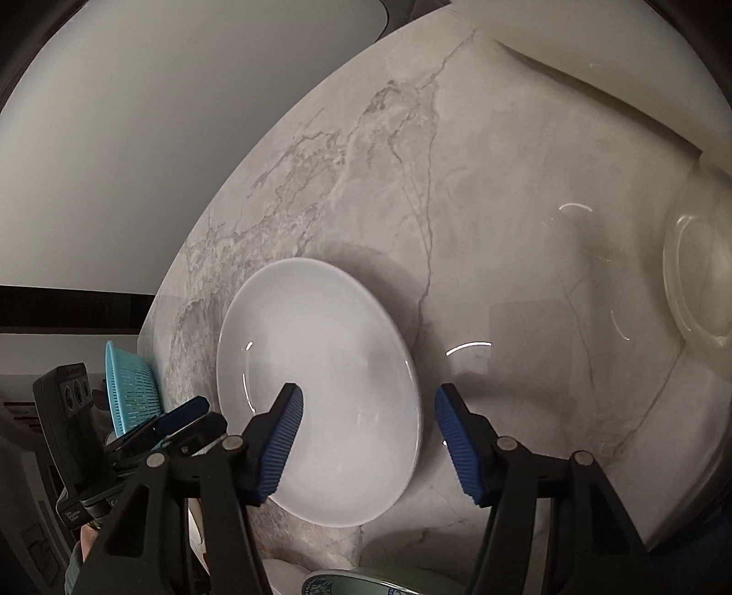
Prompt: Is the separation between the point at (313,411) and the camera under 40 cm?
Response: Yep.

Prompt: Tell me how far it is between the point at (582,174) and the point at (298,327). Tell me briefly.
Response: Approximately 19.5 cm.

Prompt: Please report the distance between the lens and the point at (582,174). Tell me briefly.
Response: Maybe 9.7 cm.

